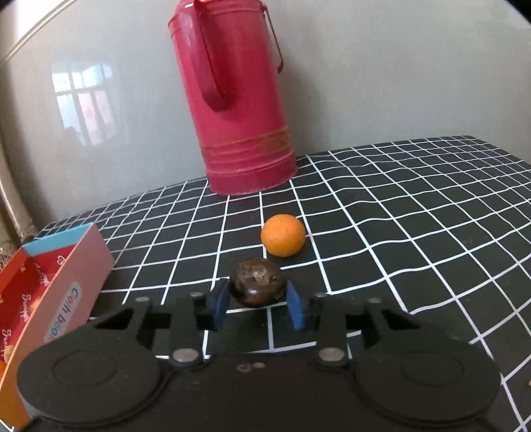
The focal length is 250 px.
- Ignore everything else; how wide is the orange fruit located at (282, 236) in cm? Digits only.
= 3.7
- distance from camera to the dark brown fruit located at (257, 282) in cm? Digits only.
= 13.9
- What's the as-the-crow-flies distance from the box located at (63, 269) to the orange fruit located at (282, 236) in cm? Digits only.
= 19.4
